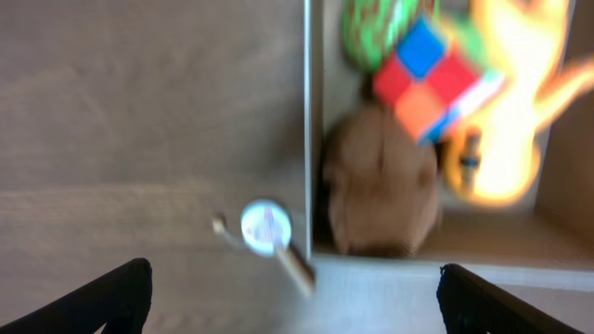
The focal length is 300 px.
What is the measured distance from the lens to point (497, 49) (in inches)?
6.97

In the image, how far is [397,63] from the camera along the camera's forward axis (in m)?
0.177

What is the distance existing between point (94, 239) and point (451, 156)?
0.372 meters

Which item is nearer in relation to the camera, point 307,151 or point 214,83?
point 307,151

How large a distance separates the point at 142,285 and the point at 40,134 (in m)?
0.326

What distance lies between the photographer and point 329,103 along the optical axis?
261 millimetres

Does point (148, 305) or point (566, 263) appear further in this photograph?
point (566, 263)

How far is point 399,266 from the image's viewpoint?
0.180 m

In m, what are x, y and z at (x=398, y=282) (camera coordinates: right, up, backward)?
(0.098, -0.112, -0.294)

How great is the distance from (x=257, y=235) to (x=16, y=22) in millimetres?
309

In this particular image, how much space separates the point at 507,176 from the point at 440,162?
0.041 meters

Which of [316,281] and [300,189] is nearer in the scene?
[300,189]

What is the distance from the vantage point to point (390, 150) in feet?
0.558

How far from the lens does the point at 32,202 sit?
33.9 centimetres

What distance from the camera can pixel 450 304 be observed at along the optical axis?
0.089 meters

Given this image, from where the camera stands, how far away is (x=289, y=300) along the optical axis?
319 mm

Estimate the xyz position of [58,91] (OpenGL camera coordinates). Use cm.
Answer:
(-24.0, 7.7, -29.8)
